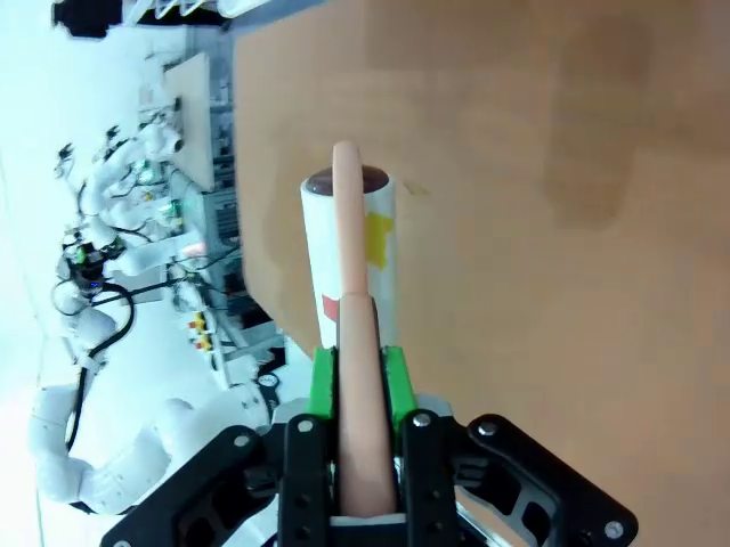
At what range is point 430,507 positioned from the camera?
0.261 feet

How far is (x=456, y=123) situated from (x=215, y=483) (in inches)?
13.74

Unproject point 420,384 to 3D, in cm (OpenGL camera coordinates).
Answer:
(6.7, -12.6, -49.0)

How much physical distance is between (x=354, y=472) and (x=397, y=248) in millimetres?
378

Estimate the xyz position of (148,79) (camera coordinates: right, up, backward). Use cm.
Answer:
(-265.5, 247.9, -414.9)

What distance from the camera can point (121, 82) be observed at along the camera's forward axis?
394.2 cm

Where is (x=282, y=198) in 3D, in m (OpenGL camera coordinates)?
(-0.145, 0.144, -0.700)

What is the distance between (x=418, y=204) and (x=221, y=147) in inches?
56.58

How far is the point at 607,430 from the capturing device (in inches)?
11.29

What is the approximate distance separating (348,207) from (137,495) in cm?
88.3

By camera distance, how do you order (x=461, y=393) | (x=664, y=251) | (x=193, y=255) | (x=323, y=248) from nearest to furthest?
(x=323, y=248) → (x=664, y=251) → (x=461, y=393) → (x=193, y=255)

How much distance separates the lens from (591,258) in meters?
0.275

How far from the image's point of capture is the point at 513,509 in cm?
9.2

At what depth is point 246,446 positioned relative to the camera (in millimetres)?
101

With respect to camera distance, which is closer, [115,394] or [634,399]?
[634,399]

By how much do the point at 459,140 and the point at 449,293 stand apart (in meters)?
0.153

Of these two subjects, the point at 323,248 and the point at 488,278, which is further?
the point at 488,278

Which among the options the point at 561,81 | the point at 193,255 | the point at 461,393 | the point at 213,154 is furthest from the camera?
the point at 193,255

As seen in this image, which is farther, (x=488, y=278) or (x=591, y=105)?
(x=488, y=278)

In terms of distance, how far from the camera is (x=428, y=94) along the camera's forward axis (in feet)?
1.219

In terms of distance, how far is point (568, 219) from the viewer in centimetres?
28.5

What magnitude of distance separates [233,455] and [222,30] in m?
4.276

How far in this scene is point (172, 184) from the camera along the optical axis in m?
2.266
